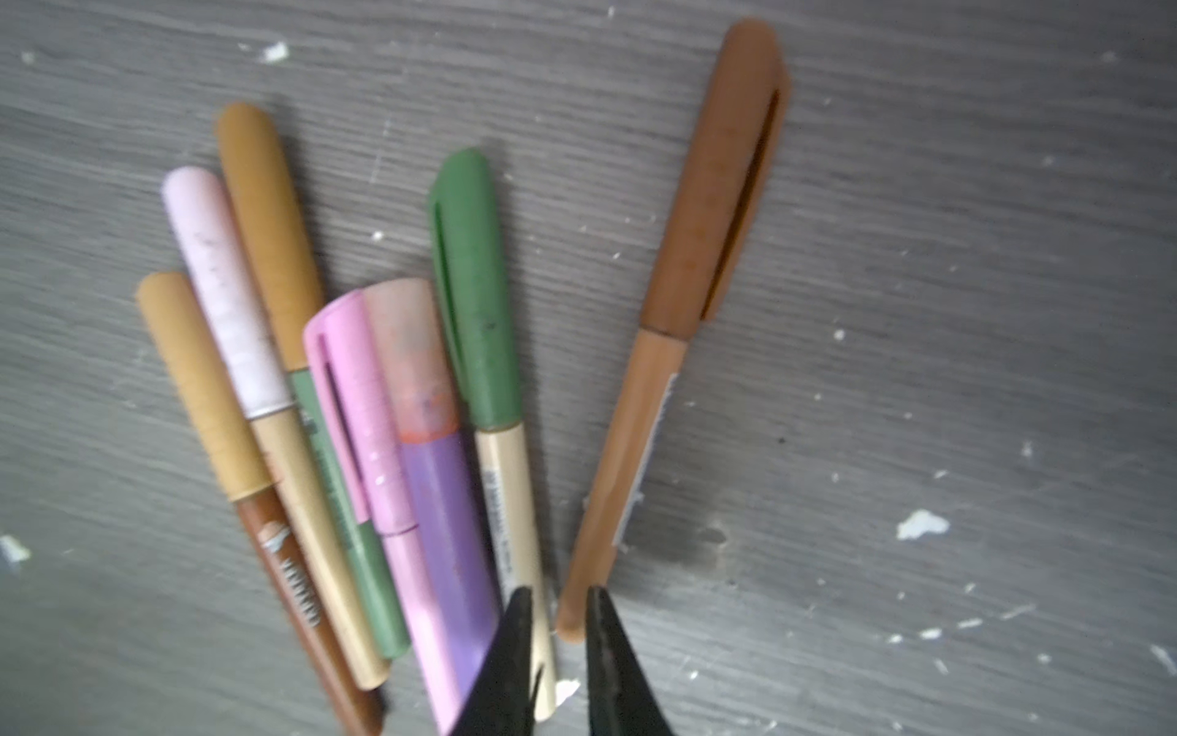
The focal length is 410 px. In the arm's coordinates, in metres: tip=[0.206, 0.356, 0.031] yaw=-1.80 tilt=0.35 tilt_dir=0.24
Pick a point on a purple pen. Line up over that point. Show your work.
Purple pen: pixel (402, 313)
Going straight down, the gripper lands at: (583, 558)
Error right in the picture ≈ -0.041 m
Error up in the picture ≈ 0.062 m
Picture right, in the arm's axes = (cos(yaw), sin(yaw)) = (cos(-1.80), sin(-1.80)) = (-0.227, -0.974)
Picture up, in the arm's axes = (-sin(yaw), cos(yaw)) = (0.974, -0.227)
Move = error right · picture right + error up · picture up = -0.041 · (-0.227, -0.974) + 0.062 · (0.974, -0.227) = (0.070, 0.026) m
Target = tip + move = (0.206, 0.356) + (0.070, 0.026) = (0.276, 0.382) m
Distance to move = √(0.070² + 0.026²) = 0.075 m
Lined up already (within 0.02 m)? 0.075 ≥ 0.02, so no
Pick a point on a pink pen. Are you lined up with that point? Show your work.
Pink pen: pixel (337, 335)
Going straight down, the gripper lands at: (583, 558)
Error right in the picture ≈ -0.056 m
Error up in the picture ≈ 0.057 m
Picture right, in the arm's axes = (cos(yaw), sin(yaw)) = (cos(-1.80), sin(-1.80)) = (-0.227, -0.974)
Picture up, in the arm's axes = (-sin(yaw), cos(yaw)) = (0.974, -0.227)
Move = error right · picture right + error up · picture up = -0.056 · (-0.227, -0.974) + 0.057 · (0.974, -0.227) = (0.068, 0.042) m
Target = tip + move = (0.206, 0.356) + (0.068, 0.042) = (0.274, 0.398) m
Distance to move = √(0.068² + 0.042²) = 0.080 m
Lined up (within 0.02 m)? 0.080 ≥ 0.02, so no
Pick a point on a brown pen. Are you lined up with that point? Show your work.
Brown pen: pixel (737, 129)
Going straight down, the gripper lands at: (583, 558)
Error right in the picture ≈ 0.031 m
Error up in the picture ≈ 0.096 m
Picture right, in the arm's axes = (cos(yaw), sin(yaw)) = (cos(-1.80), sin(-1.80)) = (-0.227, -0.974)
Picture up, in the arm's axes = (-sin(yaw), cos(yaw)) = (0.974, -0.227)
Move = error right · picture right + error up · picture up = 0.031 · (-0.227, -0.974) + 0.096 · (0.974, -0.227) = (0.086, -0.052) m
Target = tip + move = (0.206, 0.356) + (0.086, -0.052) = (0.292, 0.304) m
Distance to move = √(0.086² + (-0.052)²) = 0.100 m
Lined up (within 0.02 m)? 0.100 ≥ 0.02, so no
